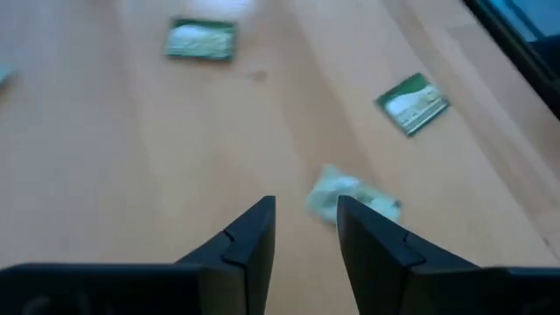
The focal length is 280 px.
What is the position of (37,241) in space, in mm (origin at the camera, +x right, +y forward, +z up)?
(-135, 154, -45)

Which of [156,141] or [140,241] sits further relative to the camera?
[156,141]

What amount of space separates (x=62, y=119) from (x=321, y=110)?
17.7 centimetres

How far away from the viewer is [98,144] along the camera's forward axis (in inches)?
7.15

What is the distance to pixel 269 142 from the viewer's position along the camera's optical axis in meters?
0.195

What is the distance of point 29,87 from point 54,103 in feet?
0.078

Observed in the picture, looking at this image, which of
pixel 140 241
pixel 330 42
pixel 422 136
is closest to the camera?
pixel 140 241

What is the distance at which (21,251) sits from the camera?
15.1 cm

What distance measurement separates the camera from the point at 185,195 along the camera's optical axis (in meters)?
0.173

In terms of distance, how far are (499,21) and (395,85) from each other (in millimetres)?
146

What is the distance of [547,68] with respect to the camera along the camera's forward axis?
248 mm

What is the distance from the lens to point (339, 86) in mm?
223

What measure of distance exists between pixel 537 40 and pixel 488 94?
0.093 meters

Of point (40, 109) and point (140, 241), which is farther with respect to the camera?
point (40, 109)

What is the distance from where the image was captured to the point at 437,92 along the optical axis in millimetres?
230

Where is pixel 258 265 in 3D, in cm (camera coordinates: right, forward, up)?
(-0.6, 7.1, -2.6)

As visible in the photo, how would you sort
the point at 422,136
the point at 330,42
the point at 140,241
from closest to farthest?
the point at 140,241 < the point at 422,136 < the point at 330,42

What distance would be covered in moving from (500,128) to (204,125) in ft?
0.746

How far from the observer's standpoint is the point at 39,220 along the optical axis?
6.26 inches

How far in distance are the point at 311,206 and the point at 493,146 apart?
0.493 feet

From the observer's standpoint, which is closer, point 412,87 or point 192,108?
point 192,108

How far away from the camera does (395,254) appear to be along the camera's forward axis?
6.8 cm

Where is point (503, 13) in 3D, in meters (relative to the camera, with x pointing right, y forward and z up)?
(0.220, 0.279, 0.147)
